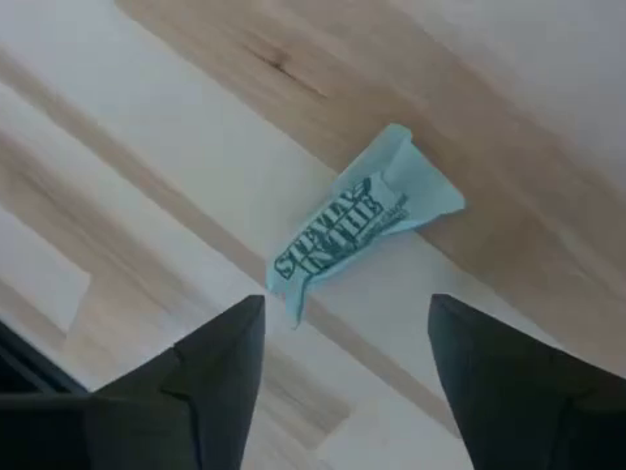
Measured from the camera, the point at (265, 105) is 11.4 centimeters away.
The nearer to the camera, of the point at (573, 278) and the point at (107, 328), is the point at (573, 278).
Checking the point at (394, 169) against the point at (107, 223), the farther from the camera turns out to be the point at (107, 223).
